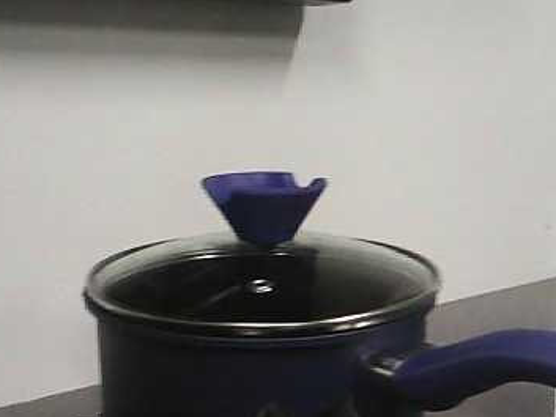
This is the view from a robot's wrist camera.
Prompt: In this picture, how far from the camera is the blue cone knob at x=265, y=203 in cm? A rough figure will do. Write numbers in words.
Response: thirty-five centimetres

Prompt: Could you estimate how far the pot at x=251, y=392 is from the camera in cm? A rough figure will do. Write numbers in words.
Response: thirty centimetres

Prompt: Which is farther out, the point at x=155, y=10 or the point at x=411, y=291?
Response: the point at x=155, y=10

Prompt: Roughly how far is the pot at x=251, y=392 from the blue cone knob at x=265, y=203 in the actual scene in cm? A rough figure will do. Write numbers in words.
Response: nine centimetres

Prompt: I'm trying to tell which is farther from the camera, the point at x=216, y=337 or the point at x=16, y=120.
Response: the point at x=16, y=120

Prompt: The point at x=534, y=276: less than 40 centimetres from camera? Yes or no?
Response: no

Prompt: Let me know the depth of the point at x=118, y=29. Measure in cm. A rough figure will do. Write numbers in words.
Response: fifty-nine centimetres

